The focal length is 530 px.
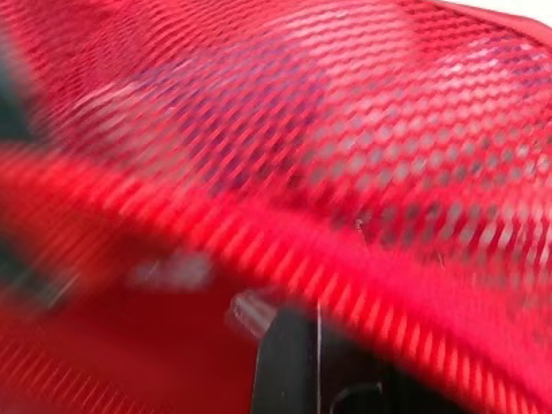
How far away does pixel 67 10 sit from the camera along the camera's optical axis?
114 millimetres

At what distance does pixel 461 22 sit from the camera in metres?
0.10

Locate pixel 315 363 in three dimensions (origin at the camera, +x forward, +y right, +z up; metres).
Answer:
(0.062, 0.005, -0.019)

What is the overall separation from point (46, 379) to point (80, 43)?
0.214ft

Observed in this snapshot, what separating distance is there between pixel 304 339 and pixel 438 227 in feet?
0.07

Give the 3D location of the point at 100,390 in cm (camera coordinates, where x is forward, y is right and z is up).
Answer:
(9.6, -3.1, -3.3)

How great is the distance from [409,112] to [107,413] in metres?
0.07

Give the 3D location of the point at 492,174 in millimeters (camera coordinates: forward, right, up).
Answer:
(69, 29, 4)

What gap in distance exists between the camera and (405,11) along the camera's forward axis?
10.0 cm

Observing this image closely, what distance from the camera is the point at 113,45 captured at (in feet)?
0.34

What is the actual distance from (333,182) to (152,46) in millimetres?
53

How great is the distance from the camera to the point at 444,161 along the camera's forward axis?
6.8 cm

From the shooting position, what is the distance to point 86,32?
110mm

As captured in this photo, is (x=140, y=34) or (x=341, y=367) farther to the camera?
(x=140, y=34)

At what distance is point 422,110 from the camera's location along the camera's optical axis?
0.07m

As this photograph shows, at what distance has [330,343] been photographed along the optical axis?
6.3 cm

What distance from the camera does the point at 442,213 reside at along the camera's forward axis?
0.07 m

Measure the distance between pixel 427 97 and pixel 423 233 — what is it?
0.02 metres

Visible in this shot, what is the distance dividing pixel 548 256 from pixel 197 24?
0.252 ft
